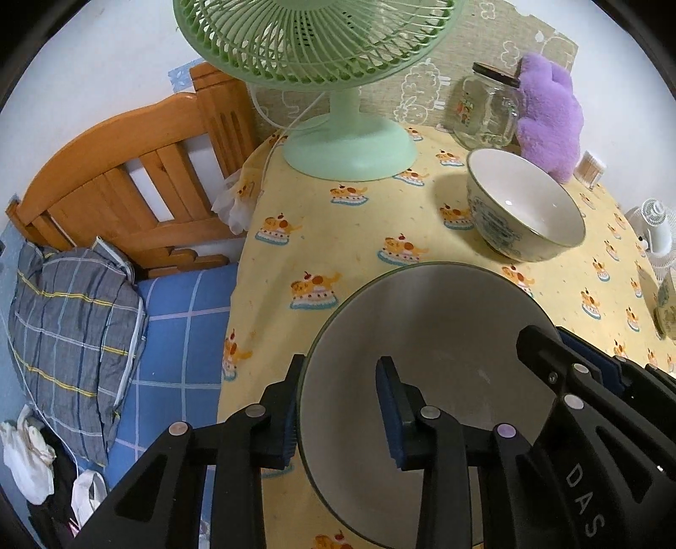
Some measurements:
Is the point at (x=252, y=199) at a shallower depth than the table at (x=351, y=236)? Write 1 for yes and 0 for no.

0

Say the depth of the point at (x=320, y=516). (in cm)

approximately 11.7 cm

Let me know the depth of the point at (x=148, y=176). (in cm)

approximately 37.7 cm

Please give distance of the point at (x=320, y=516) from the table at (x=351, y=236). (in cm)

approximately 21.4 cm

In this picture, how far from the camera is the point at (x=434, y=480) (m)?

approximately 0.048 m

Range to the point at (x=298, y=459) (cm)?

approximately 13.5 cm

